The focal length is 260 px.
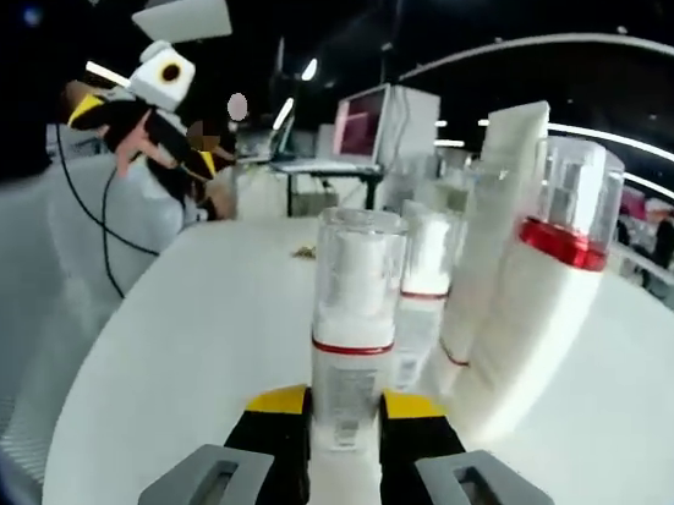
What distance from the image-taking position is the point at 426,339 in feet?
0.42

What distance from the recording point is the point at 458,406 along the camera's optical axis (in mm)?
124

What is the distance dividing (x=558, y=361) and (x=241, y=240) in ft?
1.49

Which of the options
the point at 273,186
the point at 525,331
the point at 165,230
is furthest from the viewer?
the point at 273,186

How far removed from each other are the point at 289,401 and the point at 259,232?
1.419 feet

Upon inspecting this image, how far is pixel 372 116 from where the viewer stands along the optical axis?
66.0cm

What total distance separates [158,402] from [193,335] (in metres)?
0.08

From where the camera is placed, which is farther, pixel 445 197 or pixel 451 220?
pixel 445 197

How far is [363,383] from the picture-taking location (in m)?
0.09

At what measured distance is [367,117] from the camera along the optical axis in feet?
2.26

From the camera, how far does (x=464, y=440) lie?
112 mm

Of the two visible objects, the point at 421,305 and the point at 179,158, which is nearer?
the point at 421,305

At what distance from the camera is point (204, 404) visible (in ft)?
0.42

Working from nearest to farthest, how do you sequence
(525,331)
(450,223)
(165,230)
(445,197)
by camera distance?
(525,331) → (450,223) → (165,230) → (445,197)

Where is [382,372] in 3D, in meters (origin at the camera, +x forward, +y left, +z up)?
(0.088, -0.017, -0.044)

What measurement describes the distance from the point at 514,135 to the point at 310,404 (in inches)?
6.26

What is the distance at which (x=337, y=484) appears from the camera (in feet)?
0.29

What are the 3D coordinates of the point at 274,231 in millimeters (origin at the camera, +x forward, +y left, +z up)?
(495, 121, 41)

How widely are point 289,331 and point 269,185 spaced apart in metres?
1.68

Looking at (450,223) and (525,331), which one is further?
(450,223)

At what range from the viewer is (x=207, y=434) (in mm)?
108

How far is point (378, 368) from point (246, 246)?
36.4cm

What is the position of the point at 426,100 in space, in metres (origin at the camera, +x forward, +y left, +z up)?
(3.985, -1.595, 2.824)
